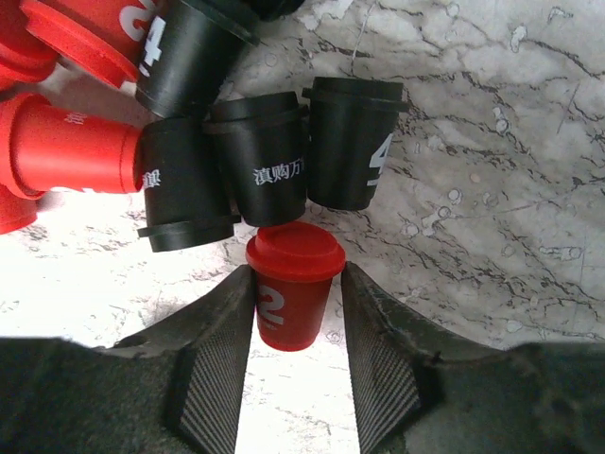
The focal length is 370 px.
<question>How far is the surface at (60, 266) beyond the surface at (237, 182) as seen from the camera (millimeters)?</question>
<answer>33 mm.</answer>
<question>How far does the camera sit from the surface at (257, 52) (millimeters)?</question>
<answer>140 mm.</answer>
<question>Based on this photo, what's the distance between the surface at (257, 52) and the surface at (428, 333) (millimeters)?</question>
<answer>117 mm.</answer>
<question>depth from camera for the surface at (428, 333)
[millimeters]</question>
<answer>80 mm.</answer>
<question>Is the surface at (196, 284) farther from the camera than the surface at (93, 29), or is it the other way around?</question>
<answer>The surface at (196, 284).</answer>
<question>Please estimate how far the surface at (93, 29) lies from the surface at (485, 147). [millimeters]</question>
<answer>144 mm.</answer>
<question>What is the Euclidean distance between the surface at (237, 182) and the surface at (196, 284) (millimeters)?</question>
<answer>58 mm.</answer>
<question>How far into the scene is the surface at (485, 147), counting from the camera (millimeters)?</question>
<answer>147 mm.</answer>
